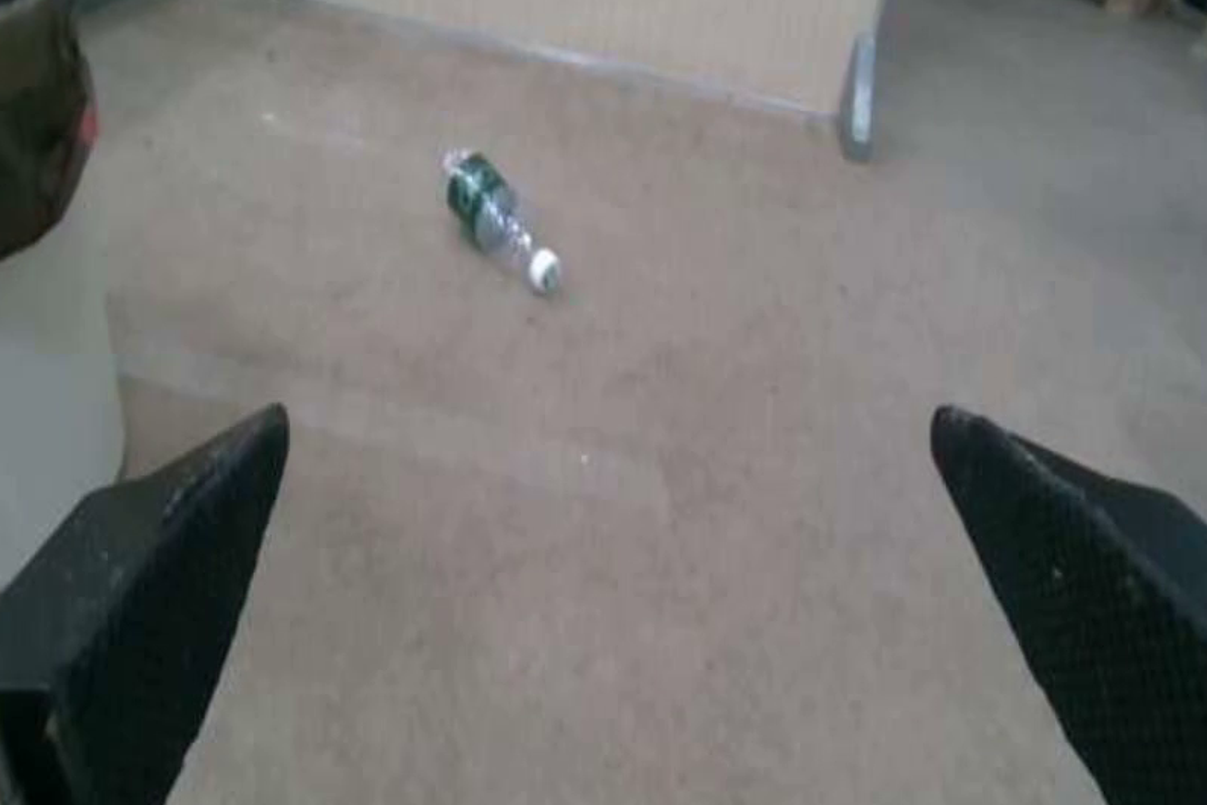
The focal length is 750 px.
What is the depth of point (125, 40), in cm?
112.3
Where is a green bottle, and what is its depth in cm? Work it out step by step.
Pixel: (497, 216)
Endpoints: (472, 242), (519, 210)
Size in the image = sqrt((519 - 472)^2 + (242 - 210)^2) = 57 px
True size: about 5.8 cm
Depth = focal length * true size / size in the image = 750 * 5.8 / 57 = 76.3 cm
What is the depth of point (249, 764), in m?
0.394
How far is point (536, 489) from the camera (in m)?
0.566
